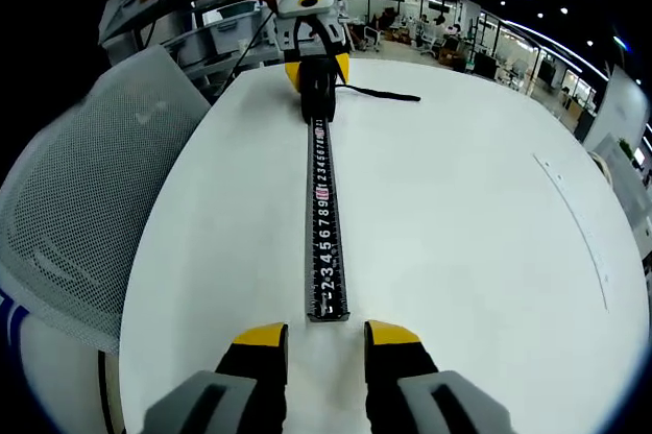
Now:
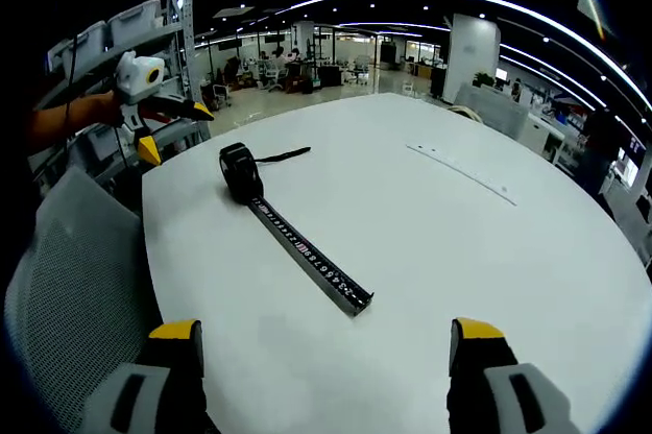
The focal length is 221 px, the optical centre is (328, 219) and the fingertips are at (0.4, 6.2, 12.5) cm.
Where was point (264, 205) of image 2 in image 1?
[324, 129]
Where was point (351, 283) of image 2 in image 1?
[339, 274]
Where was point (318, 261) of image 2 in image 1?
[327, 220]
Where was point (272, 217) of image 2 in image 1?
[321, 145]
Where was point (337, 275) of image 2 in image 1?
[332, 254]
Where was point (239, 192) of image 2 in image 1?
[305, 106]
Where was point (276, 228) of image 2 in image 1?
[313, 159]
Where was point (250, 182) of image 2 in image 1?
[321, 97]
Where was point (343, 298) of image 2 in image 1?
[312, 290]
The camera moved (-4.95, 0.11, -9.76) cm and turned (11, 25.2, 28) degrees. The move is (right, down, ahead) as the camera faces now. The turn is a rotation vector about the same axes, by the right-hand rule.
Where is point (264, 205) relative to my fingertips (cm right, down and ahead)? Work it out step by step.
Match in image 1: (324, 129)
Lens distortion: small
With the camera's turn undone = (324, 129) rotated by (-11, -25.2, -28) degrees = (188, 203)
Shift in x = 188 - 264 = -76 px
Pixels from centre = 188 - 328 = -140 px
Depth = (focal length · move right - pixels from centre · move ahead) / shift = (221 · (-4.95) - (-140) · (-9.76)) / (-76) = (-1093.95 - 1366.4) / (-76) = -2460.35 / (-76) = 32.4 cm
Right of the camera ≈ -9.7 cm
Down from the camera ≈ -2.2 cm
From the fingertips = (right, down, depth) - fingertips = (-9.7, -2.2, 32.4) - (0.4, 6.2, 12.5) = (-10.1, -8.4, 19.9) cm
Between the fingers? no
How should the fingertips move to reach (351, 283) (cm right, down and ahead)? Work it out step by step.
Match in image 1: (339, 274)
Lens distortion: small
With the camera's turn undone = (339, 274) rotated by (-11, -25.2, -28) degrees = (279, 337)
Shift in x = 279 - 351 = -72 px
Pixels from centre = 279 - 328 = -49 px
Depth = (focal length · move right - pixels from centre · move ahead) / shift = (221 · (-4.95) - (-49) · (-9.76)) / (-72) = (-1093.95 - 478.24) / (-72) = -1572.19 / (-72) = 21.8 cm
Right of the camera ≈ 2.3 cm
Down from the camera ≈ 6.5 cm
From the fingertips = (right, down, depth) - fingertips = (2.3, 6.5, 21.8) - (0.4, 6.2, 12.5) = (1.9, 0.3, 9.3) cm
Between the fingers? no
